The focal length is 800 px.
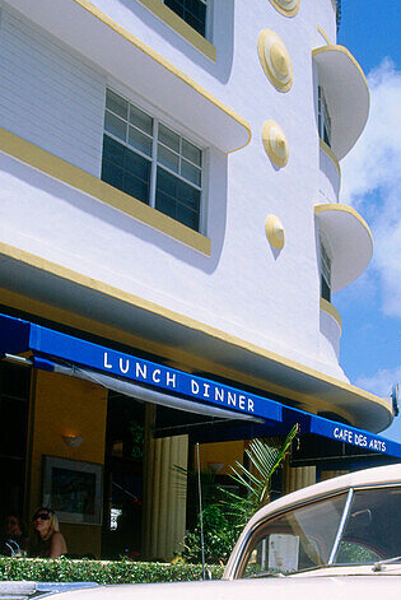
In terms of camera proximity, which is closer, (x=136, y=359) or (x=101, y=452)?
(x=136, y=359)

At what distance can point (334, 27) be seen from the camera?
55.4ft

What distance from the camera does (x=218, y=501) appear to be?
32.0 ft

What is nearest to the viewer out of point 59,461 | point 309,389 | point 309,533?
point 309,533

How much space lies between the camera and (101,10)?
10600 mm

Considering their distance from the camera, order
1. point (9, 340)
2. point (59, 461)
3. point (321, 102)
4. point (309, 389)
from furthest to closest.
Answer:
point (321, 102), point (309, 389), point (59, 461), point (9, 340)

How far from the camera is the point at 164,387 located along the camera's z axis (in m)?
8.24

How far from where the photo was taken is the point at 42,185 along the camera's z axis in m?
9.43

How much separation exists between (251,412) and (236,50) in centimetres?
637

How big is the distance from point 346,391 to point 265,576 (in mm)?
9806

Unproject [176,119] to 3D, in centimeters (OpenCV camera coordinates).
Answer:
(-31, -239, 1175)

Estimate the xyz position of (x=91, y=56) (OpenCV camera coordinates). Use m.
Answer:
(-1.29, -2.82, 10.49)

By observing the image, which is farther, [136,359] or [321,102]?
[321,102]

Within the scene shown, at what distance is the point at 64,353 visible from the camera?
7.27m

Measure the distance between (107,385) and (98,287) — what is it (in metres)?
1.31

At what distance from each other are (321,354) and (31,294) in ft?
21.1

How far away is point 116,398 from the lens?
11.3 metres

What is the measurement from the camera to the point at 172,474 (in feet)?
35.4

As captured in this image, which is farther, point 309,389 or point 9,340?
point 309,389

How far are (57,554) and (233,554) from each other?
5.21 metres

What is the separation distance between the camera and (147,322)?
9.65 metres

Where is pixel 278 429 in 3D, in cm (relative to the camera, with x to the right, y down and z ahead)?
(99, 165, 1008)

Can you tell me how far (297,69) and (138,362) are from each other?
328 inches
